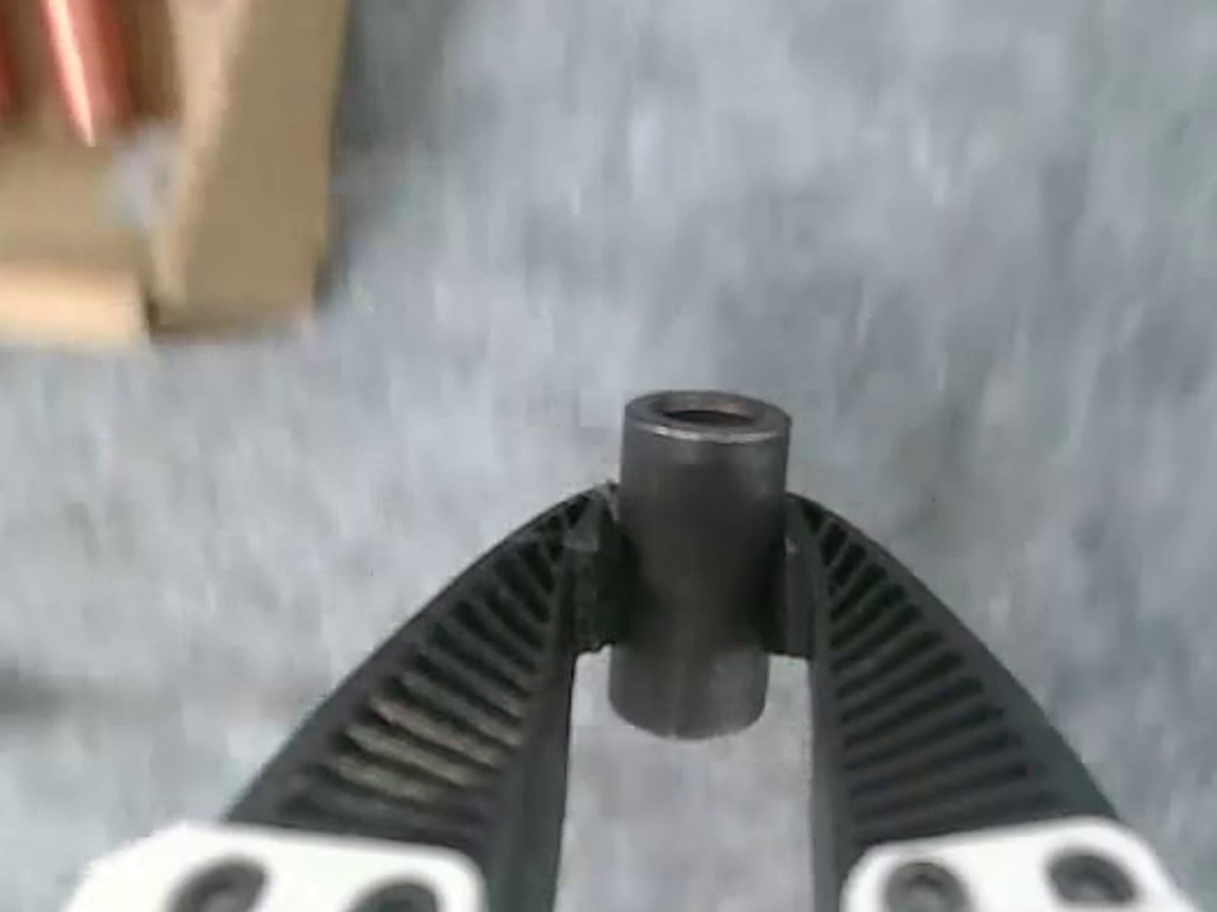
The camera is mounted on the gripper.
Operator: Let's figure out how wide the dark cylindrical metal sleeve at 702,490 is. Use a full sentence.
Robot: To fit around the dark cylindrical metal sleeve at 702,490, the fingers should spread 15 millimeters.
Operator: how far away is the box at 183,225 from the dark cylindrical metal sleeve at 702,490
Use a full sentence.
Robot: Measured in 3D, the distance from the dark cylindrical metal sleeve at 702,490 to the box at 183,225 is 66 millimeters.
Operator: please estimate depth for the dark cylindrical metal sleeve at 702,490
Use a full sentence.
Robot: The dark cylindrical metal sleeve at 702,490 has a depth from the camera of 111 millimeters.
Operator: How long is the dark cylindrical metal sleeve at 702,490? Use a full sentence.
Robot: At full length, the dark cylindrical metal sleeve at 702,490 measures close to 38 millimeters.
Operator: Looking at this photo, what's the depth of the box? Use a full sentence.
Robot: The camera sees the box at a depth of 119 millimeters.
